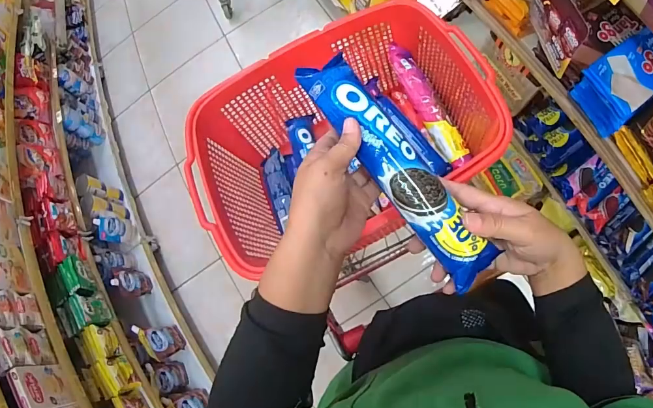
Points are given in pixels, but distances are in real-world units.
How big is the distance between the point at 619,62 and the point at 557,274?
0.320 metres

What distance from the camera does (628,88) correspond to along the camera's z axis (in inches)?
15.23

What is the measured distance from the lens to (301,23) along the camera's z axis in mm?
1327

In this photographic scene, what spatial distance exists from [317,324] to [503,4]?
513mm

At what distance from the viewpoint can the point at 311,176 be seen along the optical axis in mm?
291

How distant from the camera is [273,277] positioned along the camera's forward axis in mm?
292

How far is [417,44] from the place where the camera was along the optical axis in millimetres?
565

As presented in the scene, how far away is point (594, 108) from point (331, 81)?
0.380 metres

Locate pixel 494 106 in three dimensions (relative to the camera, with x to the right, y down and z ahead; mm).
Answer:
(197, -116, 436)

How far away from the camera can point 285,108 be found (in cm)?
63.2

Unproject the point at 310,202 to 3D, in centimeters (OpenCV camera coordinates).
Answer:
(-1.2, -0.1, 28.6)

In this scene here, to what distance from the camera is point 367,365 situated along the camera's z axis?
0.414 meters

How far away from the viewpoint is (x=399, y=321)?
419mm

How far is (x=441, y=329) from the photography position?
1.292 ft

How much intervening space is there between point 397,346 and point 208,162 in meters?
0.337

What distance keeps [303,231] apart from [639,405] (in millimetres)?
313

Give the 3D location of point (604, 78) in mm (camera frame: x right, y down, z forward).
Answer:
(346, -156, 399)
